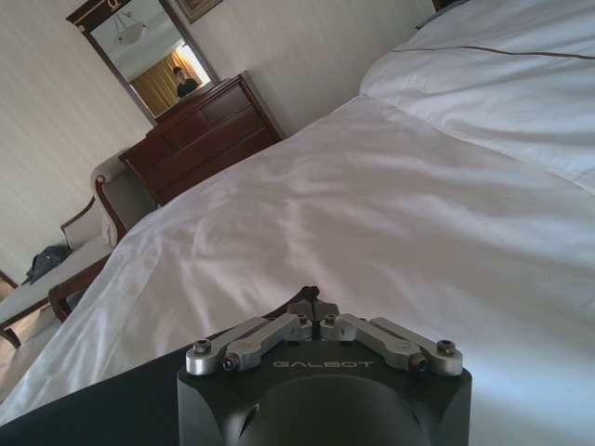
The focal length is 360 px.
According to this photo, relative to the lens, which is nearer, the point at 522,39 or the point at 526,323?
the point at 526,323

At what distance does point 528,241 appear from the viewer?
1.188 feet

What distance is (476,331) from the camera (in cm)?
30.6

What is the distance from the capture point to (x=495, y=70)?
1.893 feet

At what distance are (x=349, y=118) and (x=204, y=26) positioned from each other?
2353 mm

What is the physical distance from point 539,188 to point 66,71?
357.8 centimetres

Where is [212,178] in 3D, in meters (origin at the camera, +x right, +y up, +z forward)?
(-0.307, 0.179, 1.374)

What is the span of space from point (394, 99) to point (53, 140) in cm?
334.5

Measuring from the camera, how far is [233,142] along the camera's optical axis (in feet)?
9.284

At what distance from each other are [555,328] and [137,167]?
3034 mm

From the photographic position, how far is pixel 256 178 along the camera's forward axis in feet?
3.497

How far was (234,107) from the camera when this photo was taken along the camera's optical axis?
2.721 m

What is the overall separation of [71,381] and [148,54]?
292.4 cm

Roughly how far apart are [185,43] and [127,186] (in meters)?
1.246

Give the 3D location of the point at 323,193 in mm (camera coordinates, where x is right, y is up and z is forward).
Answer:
(56, 62, 696)

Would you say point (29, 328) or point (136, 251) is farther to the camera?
point (29, 328)

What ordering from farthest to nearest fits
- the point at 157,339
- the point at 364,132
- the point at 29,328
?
1. the point at 29,328
2. the point at 364,132
3. the point at 157,339

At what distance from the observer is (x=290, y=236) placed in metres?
0.622

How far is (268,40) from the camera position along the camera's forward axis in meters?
2.953

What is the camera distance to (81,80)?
3.014 meters

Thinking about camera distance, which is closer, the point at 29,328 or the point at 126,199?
the point at 126,199

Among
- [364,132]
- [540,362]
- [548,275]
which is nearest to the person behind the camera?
[540,362]

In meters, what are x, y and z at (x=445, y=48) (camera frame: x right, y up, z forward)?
(0.330, 0.385, 0.782)
